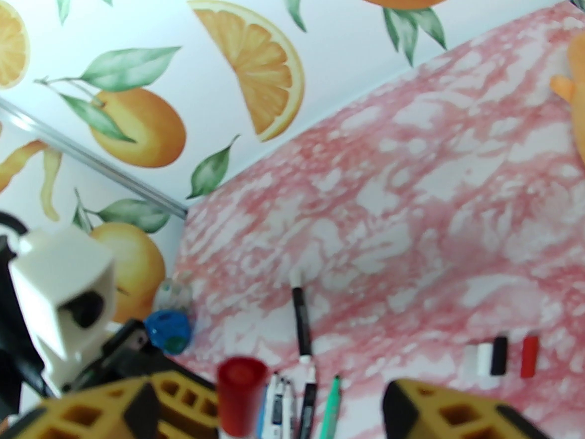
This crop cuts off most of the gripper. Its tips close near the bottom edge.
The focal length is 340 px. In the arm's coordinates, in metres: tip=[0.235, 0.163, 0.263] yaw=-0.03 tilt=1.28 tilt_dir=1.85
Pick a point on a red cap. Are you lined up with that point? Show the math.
Red cap: at (243, 378)
Going straight down, the gripper lands at: (470, 412)
Offset right in the picture ~ -0.011 m
Offset up in the picture ~ 0.010 m
Picture right, in the arm's axes = (cos(yaw), sin(yaw)) = (cos(-0.03), sin(-0.03)) = (1.000, -0.030)
Picture up, in the arm's axes = (-sin(yaw), cos(yaw)) = (0.030, 1.000)
Move = offset right * picture right + offset up * picture up = -0.011 * (1.000, -0.030) + 0.010 * (0.030, 1.000) = (-0.011, 0.010) m
Goal = tip + move = (0.235, 0.163) + (-0.011, 0.010) = (0.224, 0.173) m
Length of the move = sqrt((-0.011)**2 + 0.010**2) = 0.015 m
Lined up (within 0.02 m)? 0.015 < 0.02, so yes
